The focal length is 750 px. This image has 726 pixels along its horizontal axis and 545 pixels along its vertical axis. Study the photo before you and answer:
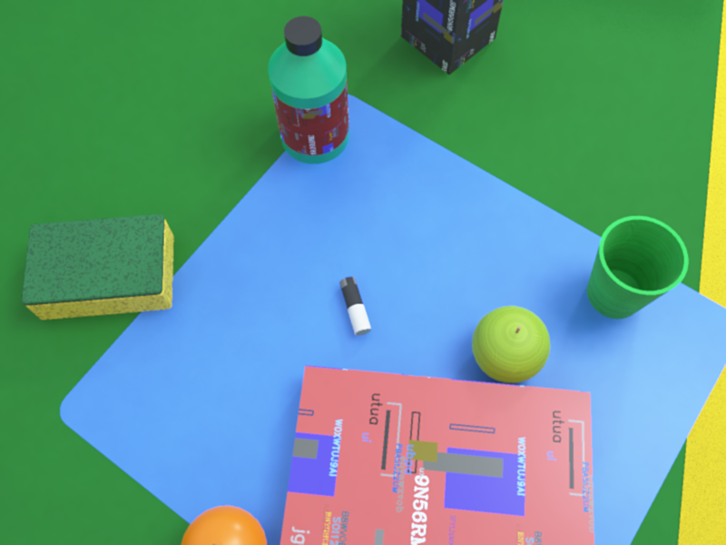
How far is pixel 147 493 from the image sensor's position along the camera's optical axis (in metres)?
0.582

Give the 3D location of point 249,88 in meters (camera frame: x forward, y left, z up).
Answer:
(0.746, 0.114, 0.184)

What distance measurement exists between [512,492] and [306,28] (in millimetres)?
390

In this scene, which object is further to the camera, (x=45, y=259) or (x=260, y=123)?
(x=260, y=123)

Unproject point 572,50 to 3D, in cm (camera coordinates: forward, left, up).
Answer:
(76.1, -21.3, 22.6)

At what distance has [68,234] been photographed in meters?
0.634

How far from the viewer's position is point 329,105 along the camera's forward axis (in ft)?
2.085

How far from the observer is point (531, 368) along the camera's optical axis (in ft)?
1.888

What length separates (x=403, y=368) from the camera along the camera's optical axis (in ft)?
2.039

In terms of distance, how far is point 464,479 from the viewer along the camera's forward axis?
1.817ft

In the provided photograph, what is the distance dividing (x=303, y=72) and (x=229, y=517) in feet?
1.141

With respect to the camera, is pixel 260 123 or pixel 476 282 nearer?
pixel 476 282

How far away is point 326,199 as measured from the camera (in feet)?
2.265

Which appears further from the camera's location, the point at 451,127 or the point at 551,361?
the point at 451,127

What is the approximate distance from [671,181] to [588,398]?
0.243m

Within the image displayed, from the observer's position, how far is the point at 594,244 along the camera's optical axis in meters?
0.667

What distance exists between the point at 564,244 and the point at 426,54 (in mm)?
245
